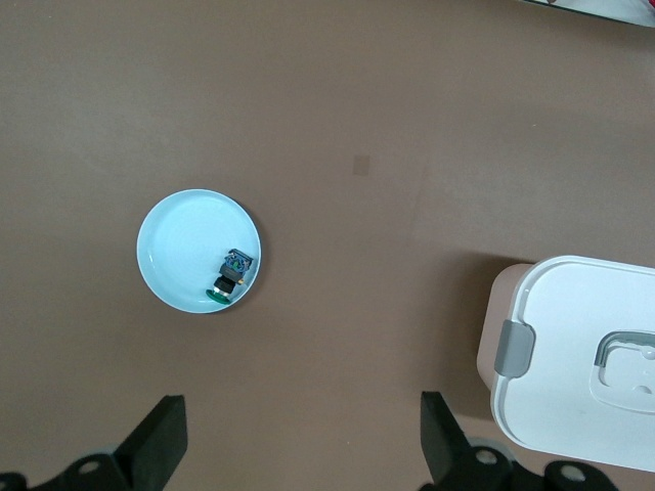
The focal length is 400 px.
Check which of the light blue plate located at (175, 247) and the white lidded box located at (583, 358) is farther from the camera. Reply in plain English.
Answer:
From the camera's viewpoint, the farther of the light blue plate located at (175, 247) and the white lidded box located at (583, 358) is the light blue plate.
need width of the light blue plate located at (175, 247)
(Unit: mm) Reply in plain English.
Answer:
From the image, the width of the light blue plate located at (175, 247) is estimated at 187 mm.
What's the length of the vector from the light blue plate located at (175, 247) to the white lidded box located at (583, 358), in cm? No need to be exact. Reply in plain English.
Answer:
The straight-line distance between the light blue plate located at (175, 247) and the white lidded box located at (583, 358) is 56 cm.
